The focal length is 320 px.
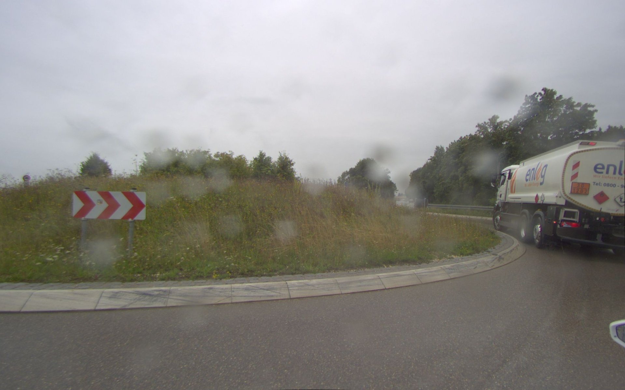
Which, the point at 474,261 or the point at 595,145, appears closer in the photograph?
the point at 474,261

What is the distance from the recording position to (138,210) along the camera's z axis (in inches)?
234

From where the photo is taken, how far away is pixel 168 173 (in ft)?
20.4

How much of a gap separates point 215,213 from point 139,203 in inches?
87.1

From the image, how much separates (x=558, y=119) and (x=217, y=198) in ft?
31.4

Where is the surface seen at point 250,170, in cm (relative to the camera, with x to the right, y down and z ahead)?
(-300, -121, 1497)

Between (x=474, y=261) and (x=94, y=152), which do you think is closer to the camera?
(x=474, y=261)

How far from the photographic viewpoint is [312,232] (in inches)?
306

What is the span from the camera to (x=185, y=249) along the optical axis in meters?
6.14

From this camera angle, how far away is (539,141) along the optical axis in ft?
29.3

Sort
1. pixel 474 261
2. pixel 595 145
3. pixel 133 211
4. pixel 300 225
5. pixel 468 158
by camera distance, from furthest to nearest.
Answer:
pixel 468 158, pixel 595 145, pixel 300 225, pixel 474 261, pixel 133 211

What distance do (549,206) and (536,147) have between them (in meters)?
1.62

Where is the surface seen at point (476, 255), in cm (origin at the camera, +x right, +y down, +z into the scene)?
(349, 122, 691)

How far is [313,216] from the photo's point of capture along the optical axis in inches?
347

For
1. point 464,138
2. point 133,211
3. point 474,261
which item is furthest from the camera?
point 464,138

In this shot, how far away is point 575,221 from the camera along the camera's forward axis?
27.3 ft

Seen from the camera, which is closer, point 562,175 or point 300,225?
point 300,225

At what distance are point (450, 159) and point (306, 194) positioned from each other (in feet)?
159

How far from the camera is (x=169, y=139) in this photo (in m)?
6.14

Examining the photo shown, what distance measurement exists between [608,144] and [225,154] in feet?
45.2

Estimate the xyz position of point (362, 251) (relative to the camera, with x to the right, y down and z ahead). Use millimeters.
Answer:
(969, 1064, 6521)

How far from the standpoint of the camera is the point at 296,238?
6.98 meters

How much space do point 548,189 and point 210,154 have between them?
13.9 meters
